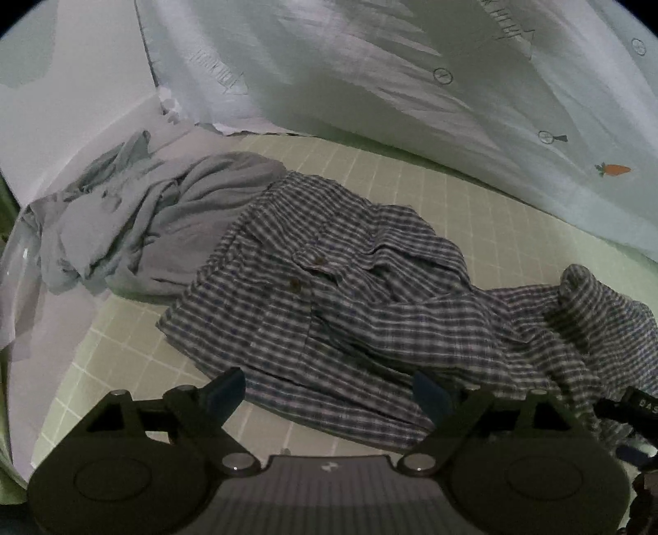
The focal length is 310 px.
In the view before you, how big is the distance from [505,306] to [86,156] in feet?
2.25

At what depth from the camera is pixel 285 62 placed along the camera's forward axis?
39.1cm

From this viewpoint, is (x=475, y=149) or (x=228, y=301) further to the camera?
(x=475, y=149)

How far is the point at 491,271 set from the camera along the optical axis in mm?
346

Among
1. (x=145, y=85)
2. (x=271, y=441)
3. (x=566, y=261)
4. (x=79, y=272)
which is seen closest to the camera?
(x=271, y=441)

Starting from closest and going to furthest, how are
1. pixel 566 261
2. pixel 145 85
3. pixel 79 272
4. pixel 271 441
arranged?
pixel 271 441, pixel 79 272, pixel 566 261, pixel 145 85

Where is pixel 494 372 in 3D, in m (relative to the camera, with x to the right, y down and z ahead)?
(0.147, 0.062, 0.243)

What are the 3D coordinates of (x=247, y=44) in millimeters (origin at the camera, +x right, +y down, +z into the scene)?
(-139, -436, 371)

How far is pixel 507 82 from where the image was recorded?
11.88 inches

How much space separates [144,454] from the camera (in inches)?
2.20

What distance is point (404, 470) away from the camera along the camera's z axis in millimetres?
58

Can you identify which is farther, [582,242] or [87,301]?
[582,242]

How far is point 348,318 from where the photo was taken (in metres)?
0.26

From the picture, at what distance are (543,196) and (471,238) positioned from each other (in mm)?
214

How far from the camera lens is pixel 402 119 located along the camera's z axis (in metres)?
0.43

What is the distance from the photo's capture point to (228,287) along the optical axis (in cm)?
29.3

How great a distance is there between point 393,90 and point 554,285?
14.58 inches

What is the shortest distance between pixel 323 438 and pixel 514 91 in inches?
19.82

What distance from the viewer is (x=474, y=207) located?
0.42m

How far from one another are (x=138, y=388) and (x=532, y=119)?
0.61 meters

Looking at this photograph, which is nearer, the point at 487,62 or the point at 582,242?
the point at 487,62

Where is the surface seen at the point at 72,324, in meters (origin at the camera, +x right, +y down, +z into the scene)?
(-0.309, 0.026, 0.275)

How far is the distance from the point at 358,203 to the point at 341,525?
0.38 metres
